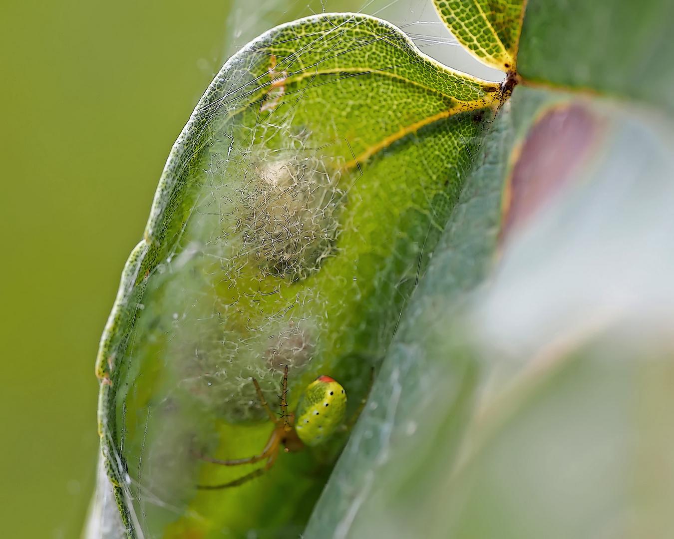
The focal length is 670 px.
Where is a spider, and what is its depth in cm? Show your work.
Position in the image: (294, 425)
Edges: (202, 489), (371, 380)
Size in pixels = sqrt((371 - 202)^2 + (489 - 380)^2) = 201 px
True size ≈ 1.4 cm
Depth = focal length * true size / size in pixels = 670 * 1.4 / 201 = 4.7 cm
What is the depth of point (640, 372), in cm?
3.5
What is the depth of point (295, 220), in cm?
4.5
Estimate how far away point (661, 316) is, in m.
0.035
